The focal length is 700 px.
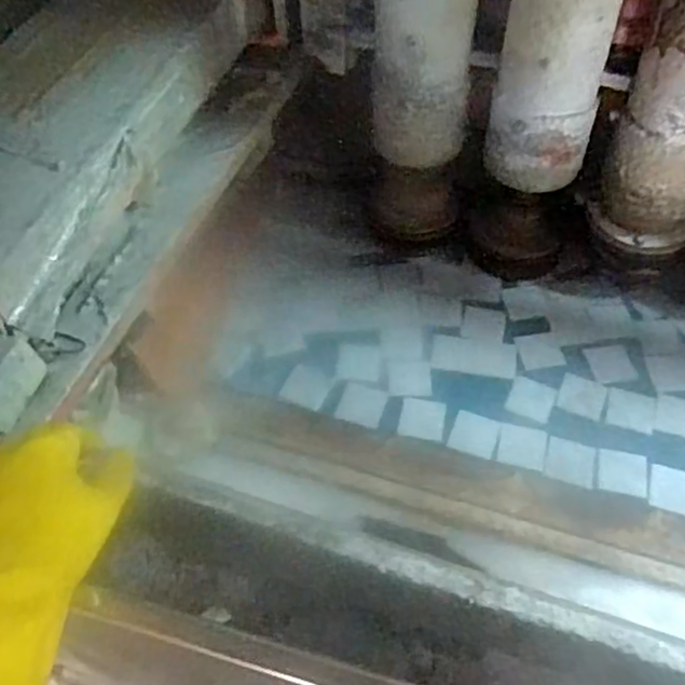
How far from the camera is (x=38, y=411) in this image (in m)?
0.501

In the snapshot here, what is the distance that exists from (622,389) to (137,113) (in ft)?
1.815

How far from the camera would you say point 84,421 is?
687 mm

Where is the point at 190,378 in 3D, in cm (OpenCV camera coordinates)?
(-16.4, 3.8, 76.3)

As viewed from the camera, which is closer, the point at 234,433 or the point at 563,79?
the point at 563,79

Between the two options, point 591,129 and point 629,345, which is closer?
point 591,129

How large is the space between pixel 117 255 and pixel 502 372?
41.4cm

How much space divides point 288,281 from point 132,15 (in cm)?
34.0

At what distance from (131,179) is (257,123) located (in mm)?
177

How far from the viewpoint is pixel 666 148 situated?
63.4cm

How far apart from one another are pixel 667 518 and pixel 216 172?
0.536 m

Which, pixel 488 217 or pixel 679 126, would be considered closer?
pixel 679 126

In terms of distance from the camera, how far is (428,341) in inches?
31.23

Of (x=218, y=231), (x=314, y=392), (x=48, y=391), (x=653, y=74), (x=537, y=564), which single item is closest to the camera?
(x=48, y=391)

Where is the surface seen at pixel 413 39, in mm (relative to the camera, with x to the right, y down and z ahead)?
(66, -281, 638)

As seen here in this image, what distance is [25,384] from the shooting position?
48.4 centimetres

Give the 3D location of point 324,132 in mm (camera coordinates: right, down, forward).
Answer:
(-22, -255, 840)

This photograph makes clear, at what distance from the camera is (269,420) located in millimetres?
738

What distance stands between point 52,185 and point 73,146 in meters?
0.041

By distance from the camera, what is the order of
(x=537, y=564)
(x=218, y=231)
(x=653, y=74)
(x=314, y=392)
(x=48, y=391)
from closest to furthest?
(x=48, y=391)
(x=653, y=74)
(x=537, y=564)
(x=314, y=392)
(x=218, y=231)

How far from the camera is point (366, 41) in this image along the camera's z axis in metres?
0.707

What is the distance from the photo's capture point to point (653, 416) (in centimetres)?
72.5

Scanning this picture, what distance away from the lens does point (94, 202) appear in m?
0.529
